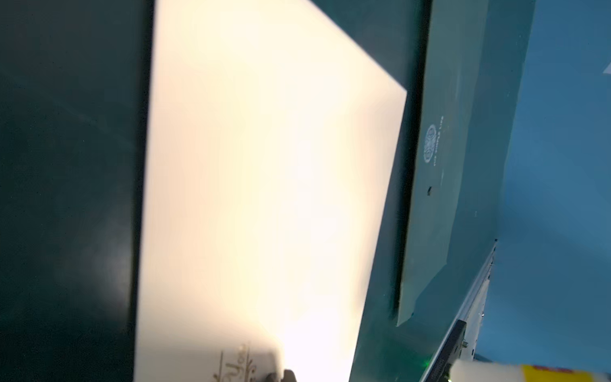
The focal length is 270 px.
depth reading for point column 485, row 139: 29.3 centimeters
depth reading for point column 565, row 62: 37.8 centimeters
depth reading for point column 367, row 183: 12.6 centimeters
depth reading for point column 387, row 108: 12.9 centimeters
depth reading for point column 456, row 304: 35.2 centimeters
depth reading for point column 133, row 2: 4.9 centimeters
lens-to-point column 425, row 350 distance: 27.8 centimeters
